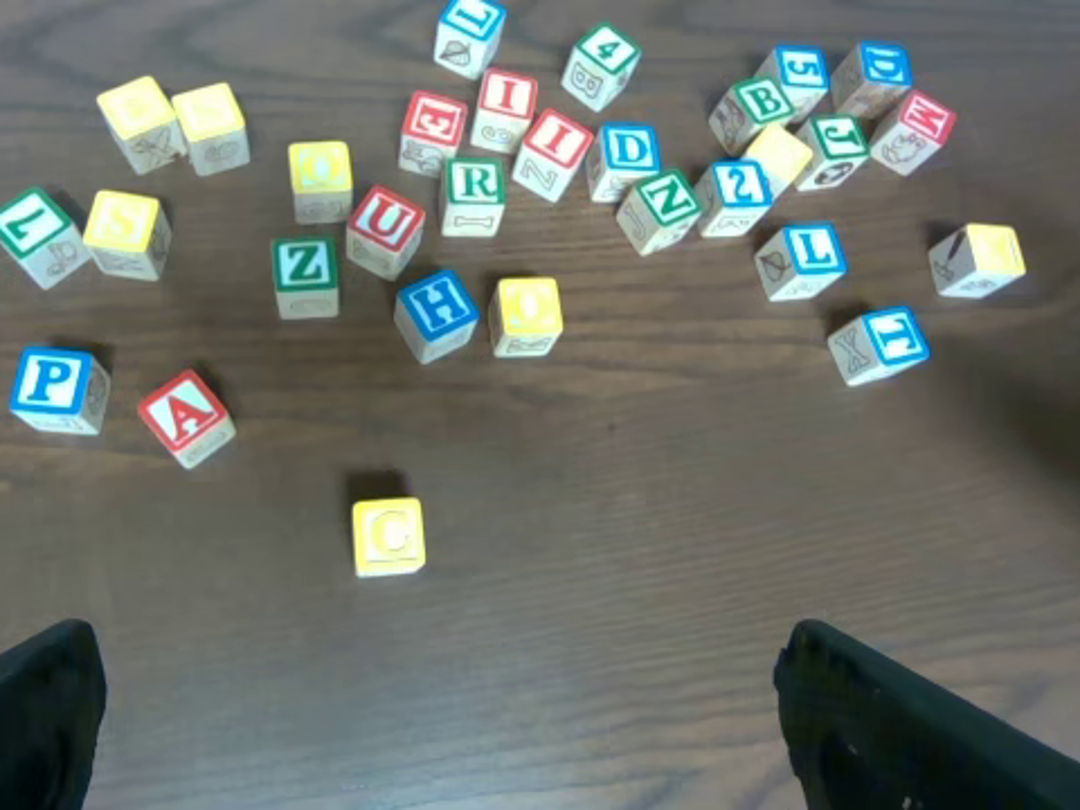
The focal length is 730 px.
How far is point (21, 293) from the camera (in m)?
0.361
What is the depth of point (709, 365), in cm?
39.4
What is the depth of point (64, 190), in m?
0.381
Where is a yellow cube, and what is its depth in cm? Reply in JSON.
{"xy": [525, 311], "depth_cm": 35.6}
